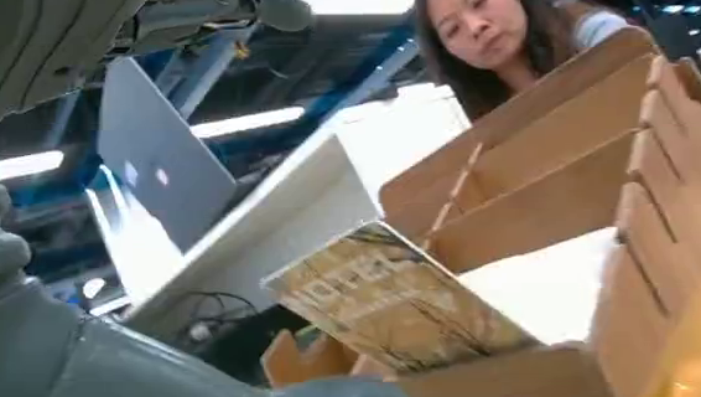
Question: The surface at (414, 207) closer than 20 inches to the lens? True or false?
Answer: True.

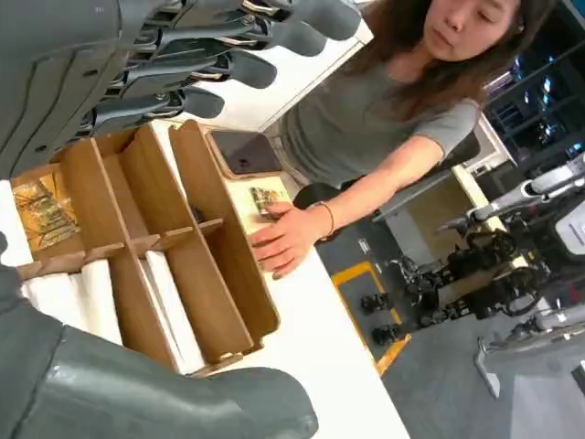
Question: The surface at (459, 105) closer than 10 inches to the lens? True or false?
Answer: False.

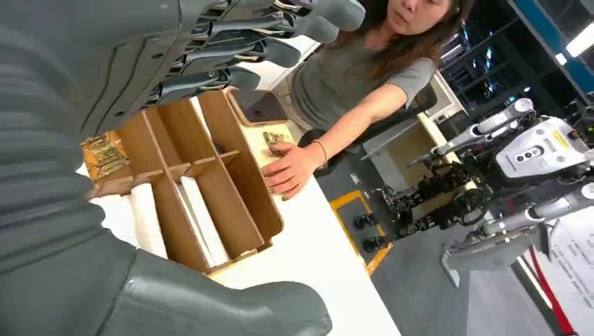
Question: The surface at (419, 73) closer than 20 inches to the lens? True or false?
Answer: False.

